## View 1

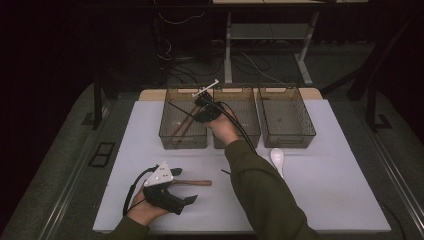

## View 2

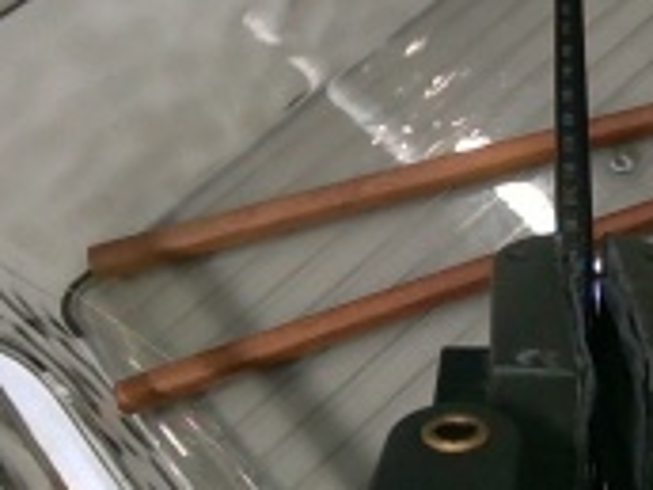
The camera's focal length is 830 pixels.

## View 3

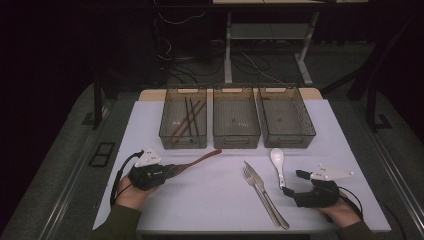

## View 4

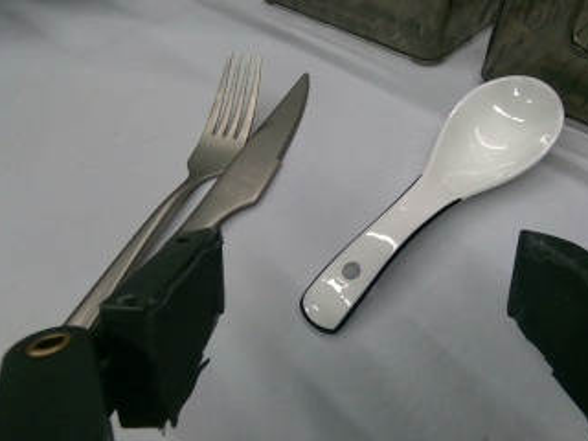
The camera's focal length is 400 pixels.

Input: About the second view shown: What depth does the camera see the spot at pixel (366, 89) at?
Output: Maybe 22.7 centimeters.
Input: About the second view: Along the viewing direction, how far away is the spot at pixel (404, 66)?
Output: I'd estimate 22.7 centimeters.
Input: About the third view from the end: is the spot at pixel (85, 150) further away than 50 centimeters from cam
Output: nope
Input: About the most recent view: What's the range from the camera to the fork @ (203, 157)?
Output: That's 18.5 centimeters.
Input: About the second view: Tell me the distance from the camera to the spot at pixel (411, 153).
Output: Looks like 21.5 centimeters.
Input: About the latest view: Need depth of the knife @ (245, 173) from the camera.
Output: 17.4 centimeters, roughly.
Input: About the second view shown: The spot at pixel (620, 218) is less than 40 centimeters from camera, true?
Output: yep
